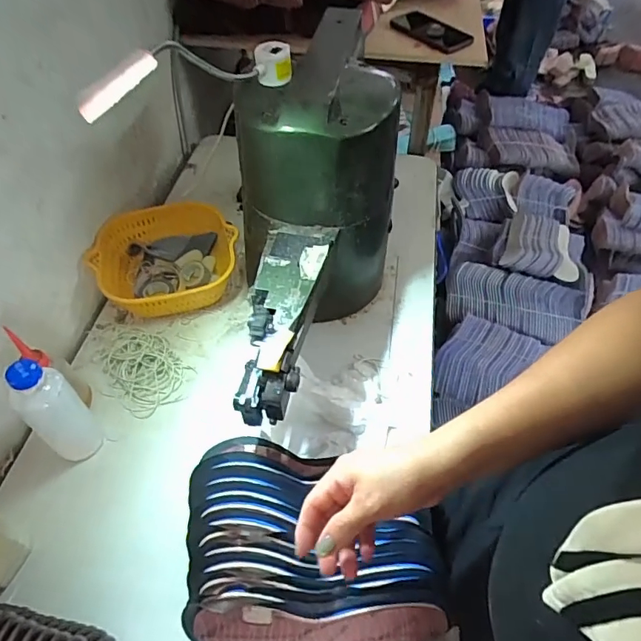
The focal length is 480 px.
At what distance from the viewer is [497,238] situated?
1.63 m

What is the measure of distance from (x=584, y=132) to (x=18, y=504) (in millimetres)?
2386

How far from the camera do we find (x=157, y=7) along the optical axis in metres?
0.83

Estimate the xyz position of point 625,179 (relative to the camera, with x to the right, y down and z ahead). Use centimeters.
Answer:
(106.7, -49.3, 166.6)

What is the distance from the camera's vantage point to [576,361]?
15.02 inches

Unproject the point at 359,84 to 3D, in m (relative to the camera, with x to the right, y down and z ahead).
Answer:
(0.047, -0.285, 0.574)

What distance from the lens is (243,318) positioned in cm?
76.1

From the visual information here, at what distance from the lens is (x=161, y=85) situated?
34.69 inches

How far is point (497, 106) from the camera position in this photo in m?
2.10

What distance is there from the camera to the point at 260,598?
0.44 meters

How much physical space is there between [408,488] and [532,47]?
2.37 meters

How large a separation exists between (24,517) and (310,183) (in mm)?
523

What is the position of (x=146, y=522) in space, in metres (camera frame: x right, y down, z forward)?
(-0.208, 0.241, 0.570)

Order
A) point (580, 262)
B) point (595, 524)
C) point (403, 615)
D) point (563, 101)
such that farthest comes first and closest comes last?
point (563, 101), point (580, 262), point (403, 615), point (595, 524)

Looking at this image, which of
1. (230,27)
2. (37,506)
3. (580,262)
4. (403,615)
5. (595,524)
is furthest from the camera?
(580,262)

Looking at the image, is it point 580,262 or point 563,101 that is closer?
point 580,262

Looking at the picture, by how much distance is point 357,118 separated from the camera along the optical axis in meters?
0.54

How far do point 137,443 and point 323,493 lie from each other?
0.33 m

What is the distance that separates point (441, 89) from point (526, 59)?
0.58 metres

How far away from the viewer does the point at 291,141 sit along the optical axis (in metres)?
0.54

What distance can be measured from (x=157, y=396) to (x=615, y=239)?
1552mm

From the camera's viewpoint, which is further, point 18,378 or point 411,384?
point 411,384

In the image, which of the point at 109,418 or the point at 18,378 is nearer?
the point at 18,378
